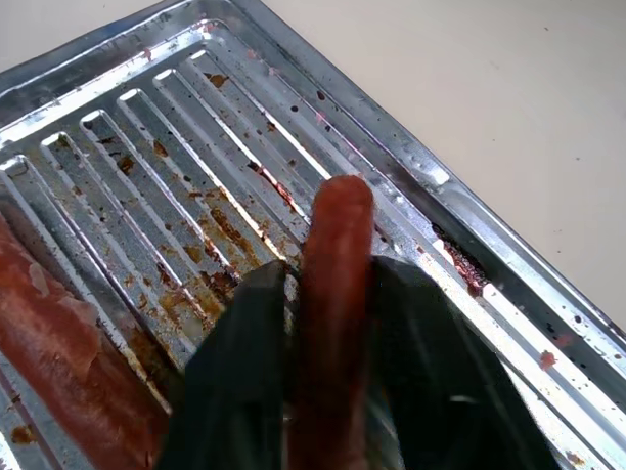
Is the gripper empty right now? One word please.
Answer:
No
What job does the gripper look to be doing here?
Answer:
It seems to be picking up or placing a sausage on a metal tray.
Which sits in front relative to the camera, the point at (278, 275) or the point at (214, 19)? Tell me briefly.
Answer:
The point at (278, 275) is closer.
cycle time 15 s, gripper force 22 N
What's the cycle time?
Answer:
The cycle time is 15 s.
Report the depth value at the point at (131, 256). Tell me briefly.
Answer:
I'd say 112 mm.
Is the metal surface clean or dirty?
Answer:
It's dirty, with brown and dark red spots and smears on it.
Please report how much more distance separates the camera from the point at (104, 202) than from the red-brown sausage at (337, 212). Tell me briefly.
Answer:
The point at (104, 202) is 25 mm farther back.
